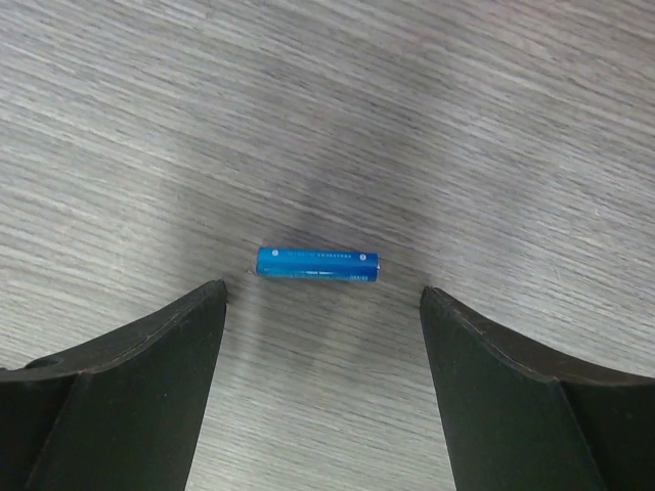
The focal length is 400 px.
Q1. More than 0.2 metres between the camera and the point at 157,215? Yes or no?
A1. No.

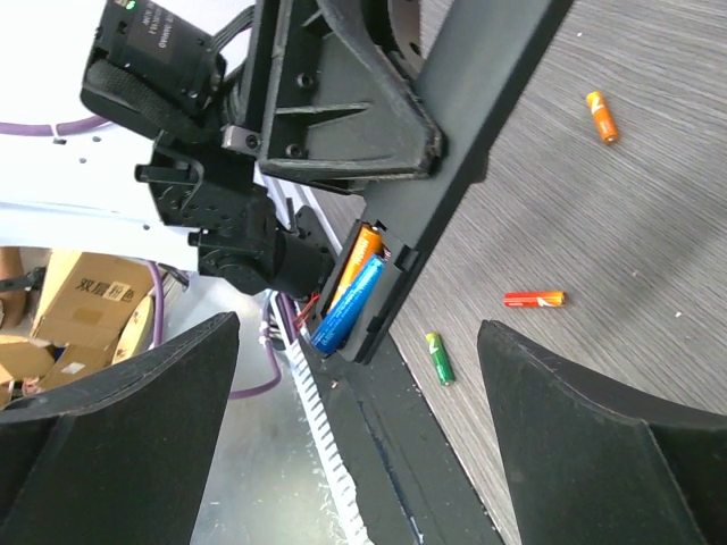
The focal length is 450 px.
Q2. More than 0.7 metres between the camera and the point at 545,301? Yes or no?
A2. No.

